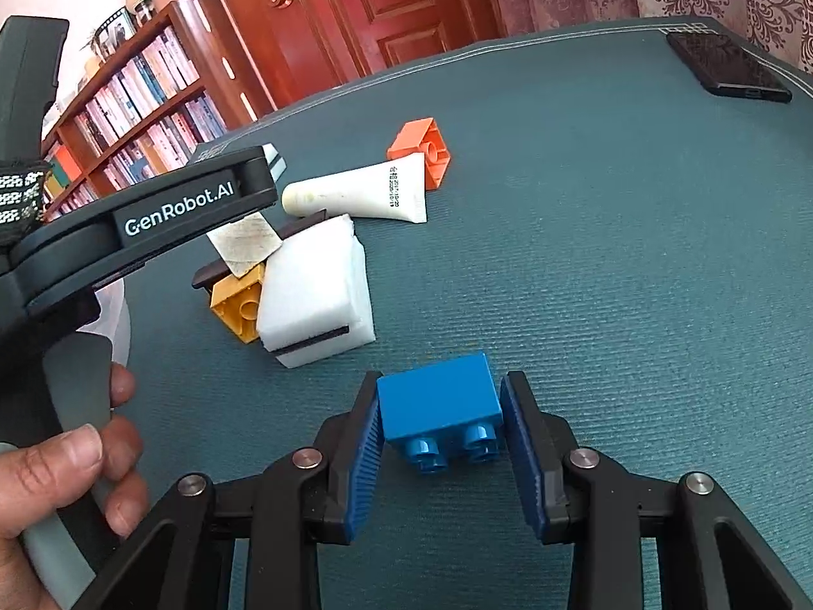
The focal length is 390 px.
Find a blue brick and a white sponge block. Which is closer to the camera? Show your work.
Blue brick: pixel (438, 410), depth ≈ 9.8 cm
White sponge block: pixel (313, 283), depth ≈ 15.9 cm
Compare the depths: 9.8 < 15.9
Closer: blue brick
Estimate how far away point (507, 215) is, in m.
0.191
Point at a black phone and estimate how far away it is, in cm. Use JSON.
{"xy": [716, 60], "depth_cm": 23.4}
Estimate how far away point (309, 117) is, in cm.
41.3
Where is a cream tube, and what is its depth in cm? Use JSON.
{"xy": [381, 190], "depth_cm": 20.8}
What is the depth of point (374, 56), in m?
0.997
